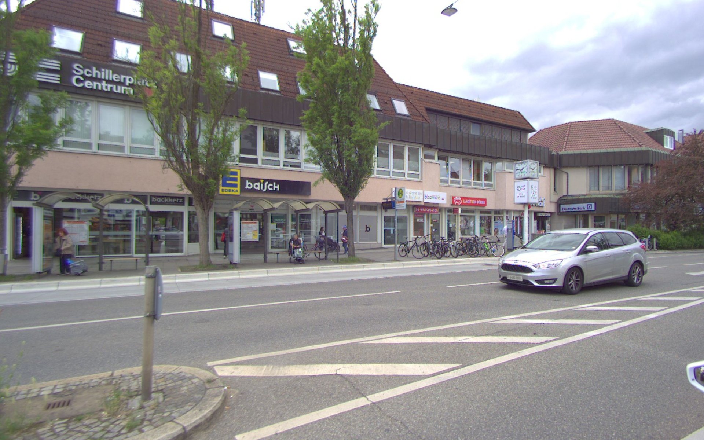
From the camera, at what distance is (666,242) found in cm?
2515

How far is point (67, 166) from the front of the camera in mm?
15871

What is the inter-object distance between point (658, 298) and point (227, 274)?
11710mm

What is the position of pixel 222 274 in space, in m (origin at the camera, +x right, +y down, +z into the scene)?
(-4.53, 1.70, 12.39)

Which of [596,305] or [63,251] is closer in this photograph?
[596,305]

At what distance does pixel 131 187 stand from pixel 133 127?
2825mm

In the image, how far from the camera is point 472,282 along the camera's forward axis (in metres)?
9.36

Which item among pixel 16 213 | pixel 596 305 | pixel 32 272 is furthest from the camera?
pixel 16 213

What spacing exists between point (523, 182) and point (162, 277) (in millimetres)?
19098

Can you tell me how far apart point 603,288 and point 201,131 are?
15.0 meters

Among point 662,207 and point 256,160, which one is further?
point 662,207

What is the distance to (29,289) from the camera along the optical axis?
387 inches

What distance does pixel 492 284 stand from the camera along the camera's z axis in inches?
363

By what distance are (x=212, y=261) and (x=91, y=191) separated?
7.71 meters

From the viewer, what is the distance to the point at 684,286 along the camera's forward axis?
8.68 metres

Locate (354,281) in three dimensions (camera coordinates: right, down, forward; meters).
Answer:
(0.00, 1.56, 9.94)

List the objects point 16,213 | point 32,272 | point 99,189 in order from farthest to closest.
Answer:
point 16,213 > point 99,189 > point 32,272

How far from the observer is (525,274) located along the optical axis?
8819 mm

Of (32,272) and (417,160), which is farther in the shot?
(417,160)

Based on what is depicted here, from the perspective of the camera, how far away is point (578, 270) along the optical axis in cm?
826

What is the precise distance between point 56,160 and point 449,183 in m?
23.8

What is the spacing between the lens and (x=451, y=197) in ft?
91.8

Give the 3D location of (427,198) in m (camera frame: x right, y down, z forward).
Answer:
(5.15, -1.63, 25.59)
